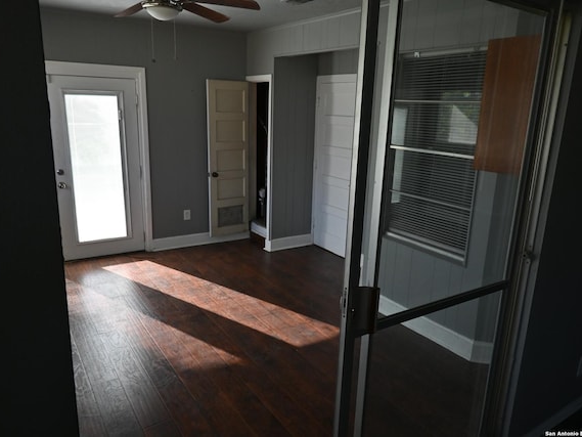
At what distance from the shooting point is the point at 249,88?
5427 mm

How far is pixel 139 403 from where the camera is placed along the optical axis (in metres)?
2.54

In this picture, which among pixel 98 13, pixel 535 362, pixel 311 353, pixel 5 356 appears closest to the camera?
pixel 5 356

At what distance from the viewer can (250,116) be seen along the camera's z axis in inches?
218

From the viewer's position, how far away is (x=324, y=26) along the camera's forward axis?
4.19 m

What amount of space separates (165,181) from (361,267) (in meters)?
4.24

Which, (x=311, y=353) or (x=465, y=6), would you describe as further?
(x=311, y=353)

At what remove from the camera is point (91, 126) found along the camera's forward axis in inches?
185

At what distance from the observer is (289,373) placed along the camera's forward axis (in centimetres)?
286

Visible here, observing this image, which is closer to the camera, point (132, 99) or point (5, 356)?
point (5, 356)

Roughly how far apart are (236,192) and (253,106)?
112cm

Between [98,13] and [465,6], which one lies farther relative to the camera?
[98,13]

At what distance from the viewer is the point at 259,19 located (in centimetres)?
448

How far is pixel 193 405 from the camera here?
8.29 feet

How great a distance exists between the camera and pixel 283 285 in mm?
4314

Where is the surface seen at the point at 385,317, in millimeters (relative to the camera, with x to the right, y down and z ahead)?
(314, 331, 1438)

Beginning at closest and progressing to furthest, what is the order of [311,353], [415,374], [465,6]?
[465,6] < [415,374] < [311,353]

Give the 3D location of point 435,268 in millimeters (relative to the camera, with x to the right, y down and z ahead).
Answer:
(526, 183, 1567)

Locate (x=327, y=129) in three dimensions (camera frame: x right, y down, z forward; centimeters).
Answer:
(44, -106, 516)

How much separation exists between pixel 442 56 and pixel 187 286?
342cm

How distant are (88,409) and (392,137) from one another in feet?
7.50

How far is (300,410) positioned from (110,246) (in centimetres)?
343

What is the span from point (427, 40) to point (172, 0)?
1.87 metres
